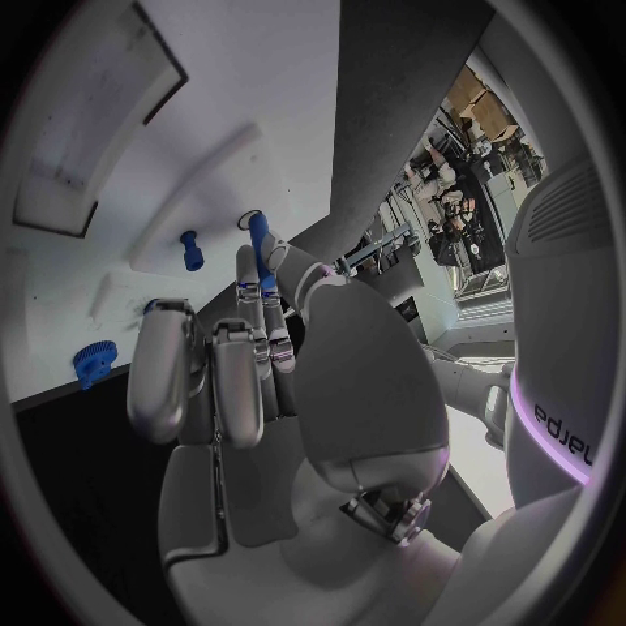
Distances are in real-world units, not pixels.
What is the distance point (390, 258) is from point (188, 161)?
1486 millimetres

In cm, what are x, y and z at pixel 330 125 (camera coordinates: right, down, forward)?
(1.5, -10.2, 9.3)

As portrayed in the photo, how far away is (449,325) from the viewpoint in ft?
9.157

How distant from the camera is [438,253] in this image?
225.8 cm

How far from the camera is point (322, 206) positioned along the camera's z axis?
0.200 m

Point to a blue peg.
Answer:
[257,241]

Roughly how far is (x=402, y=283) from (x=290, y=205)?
1.392m

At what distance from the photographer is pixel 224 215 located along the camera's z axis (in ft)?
0.362

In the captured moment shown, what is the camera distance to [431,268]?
2.683 m

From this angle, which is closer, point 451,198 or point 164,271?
point 164,271

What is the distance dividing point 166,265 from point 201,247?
0.102ft

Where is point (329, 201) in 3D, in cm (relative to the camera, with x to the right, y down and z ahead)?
(2.5, -10.7, 19.5)

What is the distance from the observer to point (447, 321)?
9.145 ft

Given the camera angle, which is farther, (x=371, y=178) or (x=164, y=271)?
(x=371, y=178)

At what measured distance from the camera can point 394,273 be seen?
4.321ft

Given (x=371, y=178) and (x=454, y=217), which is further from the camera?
(x=454, y=217)

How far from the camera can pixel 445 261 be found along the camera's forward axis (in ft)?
7.456

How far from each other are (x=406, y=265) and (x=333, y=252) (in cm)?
113.1
